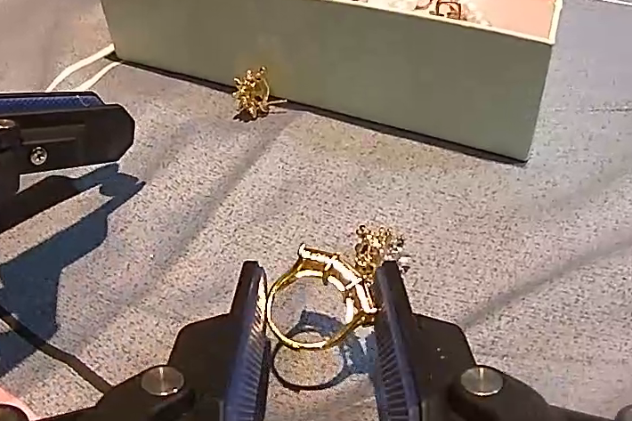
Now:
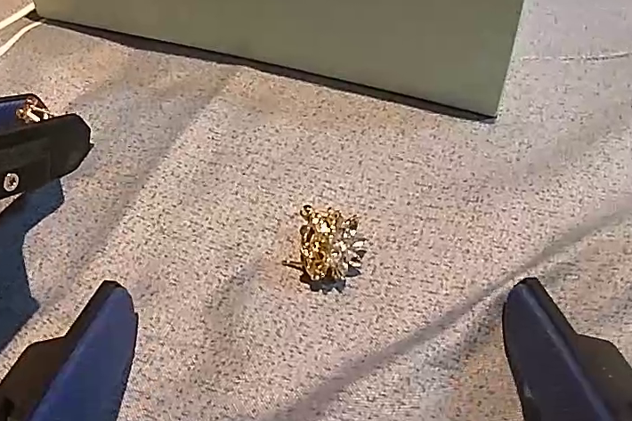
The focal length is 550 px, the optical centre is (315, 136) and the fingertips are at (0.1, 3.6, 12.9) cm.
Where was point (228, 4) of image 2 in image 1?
[293, 57]
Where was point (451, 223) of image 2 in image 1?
[483, 246]
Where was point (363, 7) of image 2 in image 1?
[410, 64]
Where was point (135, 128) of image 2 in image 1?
[215, 156]
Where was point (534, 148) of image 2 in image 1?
[558, 186]
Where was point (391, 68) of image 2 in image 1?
[436, 118]
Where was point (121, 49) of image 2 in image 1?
[197, 90]
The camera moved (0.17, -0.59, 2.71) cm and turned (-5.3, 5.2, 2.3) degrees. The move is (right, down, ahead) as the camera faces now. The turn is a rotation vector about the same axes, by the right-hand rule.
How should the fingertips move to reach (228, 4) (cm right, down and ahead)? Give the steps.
Match in image 1: (293, 57)
Lens distortion: too large to triangulate
Depth ≈ 17.3 cm
Right of the camera ≈ -2.8 cm
Down from the camera ≈ -4.3 cm
From the fingertips = (right, down, depth) - fingertips = (-2.8, -4.3, 17.3) - (0.1, 3.6, 12.9) = (-2.9, -7.9, 4.4) cm
Would the fingertips close on that exact spot? no
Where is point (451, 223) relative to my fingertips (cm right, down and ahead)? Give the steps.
Match in image 1: (483, 246)
Lens distortion: too large to triangulate
Depth ≈ 13.6 cm
Right of the camera = (x - centre x) × depth / focal length = (451 - 315) × 13.6 / 550 = 3.4 cm
Down from the camera = (y - centre y) × depth / focal length = (223 - 136) × 13.6 / 550 = 2.2 cm
From the fingertips = (right, down, depth) - fingertips = (3.4, 2.2, 13.6) - (0.1, 3.6, 12.9) = (3.3, -1.4, 0.7) cm
Would the fingertips close on that exact spot? maybe
